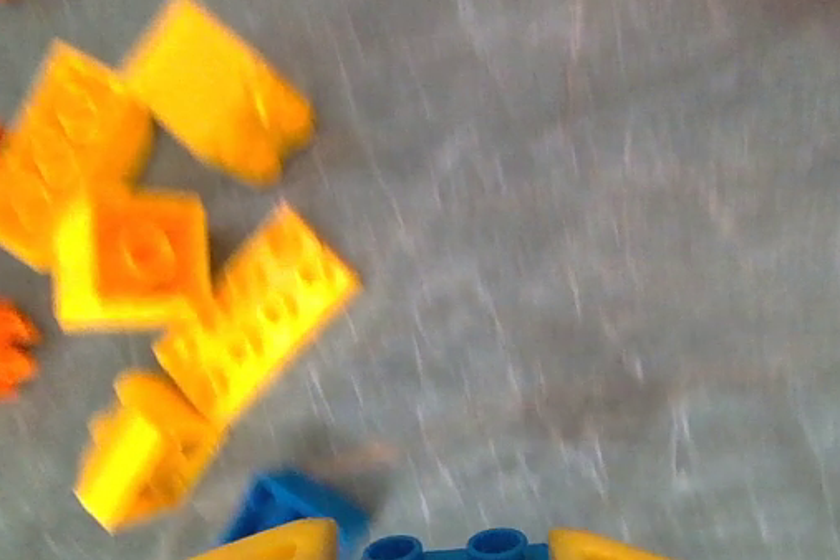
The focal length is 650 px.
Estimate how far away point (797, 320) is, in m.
0.169
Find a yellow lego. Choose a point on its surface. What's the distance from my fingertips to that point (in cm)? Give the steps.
Where the fingertips would meet: at (451, 556), depth ≈ 9.3 cm
Yellow lego: at (201, 78), depth ≈ 18.3 cm
Ahead = object depth − fingertip depth = 18.3 − 9.3 = 9.0 cm
Right of the fingertips ≈ -7.1 cm
Down from the fingertips ≈ -10.2 cm
Distance = √(ahead² + right² + down²) = √(9.0² + (-7.1)² + (-10.2)²) = 15.3 cm
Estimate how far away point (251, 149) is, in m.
0.191
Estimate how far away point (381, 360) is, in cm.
19.6
